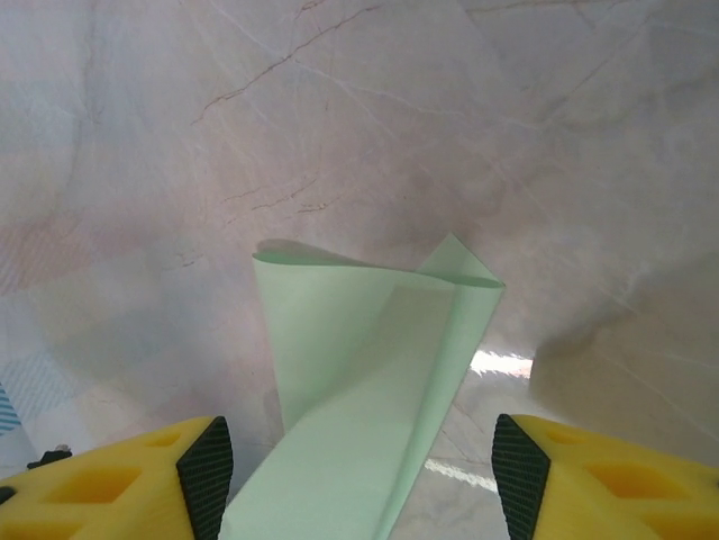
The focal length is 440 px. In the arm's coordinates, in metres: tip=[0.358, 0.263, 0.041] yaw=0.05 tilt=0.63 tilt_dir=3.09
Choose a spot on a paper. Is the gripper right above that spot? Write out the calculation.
Paper: at (371, 372)
Spot straight below the gripper: (424, 373)
Gap right in the image ≈ -0.015 m
Gap up in the image ≈ -0.006 m
Image right, in the arm's axes = (cos(yaw), sin(yaw)) = (cos(0.05), sin(0.05)) = (0.999, 0.050)
Image up, in the arm's axes = (-sin(yaw), cos(yaw)) = (-0.050, 0.999)
Move = gap right · image right + gap up · image up = -0.015 · (0.999, 0.050) + (-0.006) · (-0.050, 0.999) = (-0.015, -0.007) m
New position = tip + move = (0.358, 0.263) + (-0.015, -0.007) = (0.343, 0.256) m
Length of the move = √((-0.015)² + (-0.007)²) = 0.017 m
Lined up (within 0.02 m)? 0.017 < 0.02, so yes
